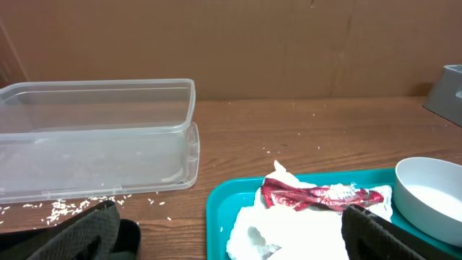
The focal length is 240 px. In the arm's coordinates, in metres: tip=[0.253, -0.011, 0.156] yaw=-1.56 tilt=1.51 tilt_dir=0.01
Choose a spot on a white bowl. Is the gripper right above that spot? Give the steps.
White bowl: pixel (427, 191)
Where the gripper would land: below the image
Gap right in the image ≈ 0.280 m
Gap up in the image ≈ 0.175 m
Image right, in the arm's axes = (cos(yaw), sin(yaw)) = (cos(-1.56), sin(-1.56)) = (0.011, -1.000)
Image up, in the arm's axes = (-sin(yaw), cos(yaw)) = (1.000, 0.011)
Move = gap right * image right + gap up * image up = 0.280 * (0.011, -1.000) + 0.175 * (1.000, 0.011) = (0.178, -0.278) m
Target = tip + move = (0.253, -0.011) + (0.178, -0.278) = (0.431, -0.289) m
Distance to move = sqrt(0.178^2 + (-0.278)^2) = 0.330 m
Lined up (within 0.02 m)? 0.330 >= 0.02, so no
